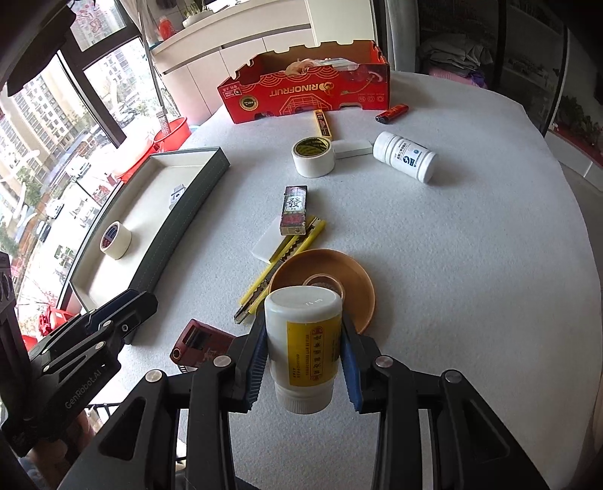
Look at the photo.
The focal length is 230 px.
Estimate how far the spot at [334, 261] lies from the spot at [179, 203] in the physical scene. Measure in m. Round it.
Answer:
0.20 metres.
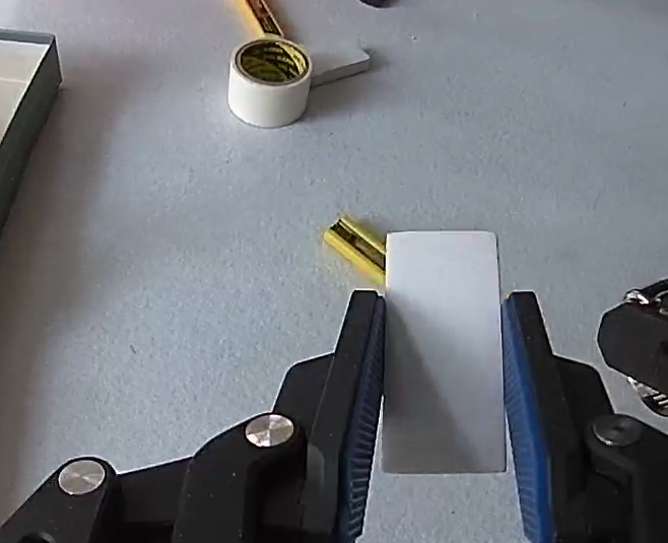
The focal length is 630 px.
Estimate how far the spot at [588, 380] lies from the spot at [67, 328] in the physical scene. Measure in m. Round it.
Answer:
0.24 metres.
